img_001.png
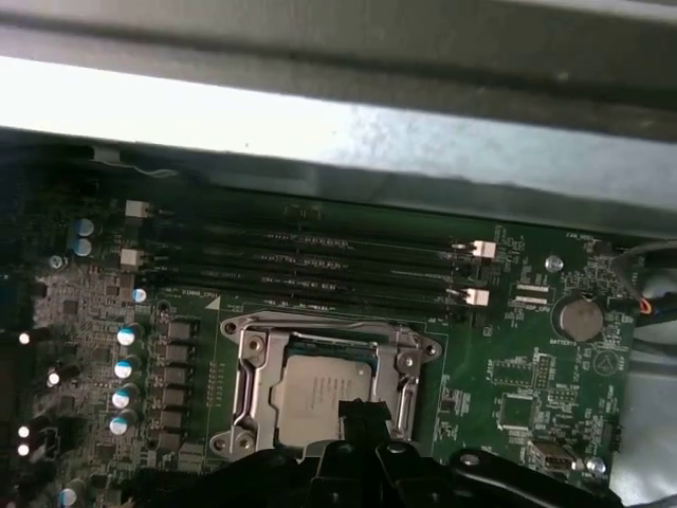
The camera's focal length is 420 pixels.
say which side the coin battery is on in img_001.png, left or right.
right
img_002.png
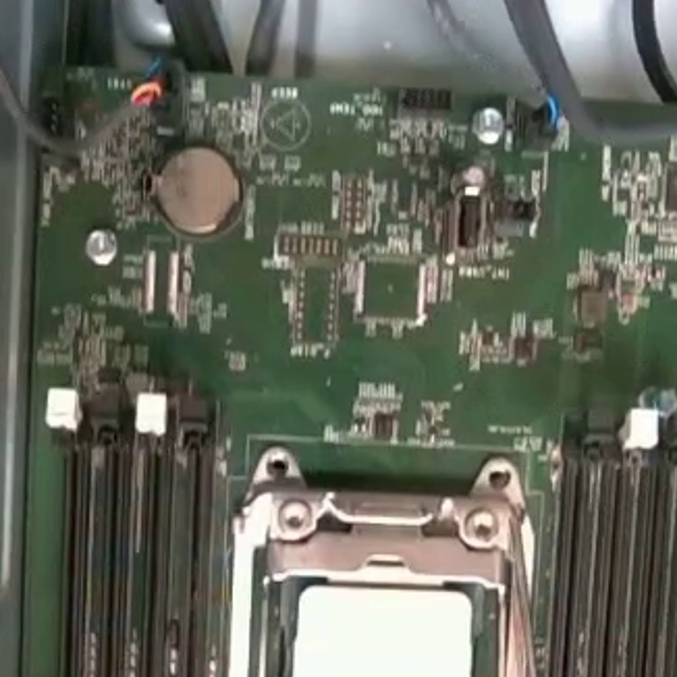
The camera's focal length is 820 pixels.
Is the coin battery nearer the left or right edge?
left
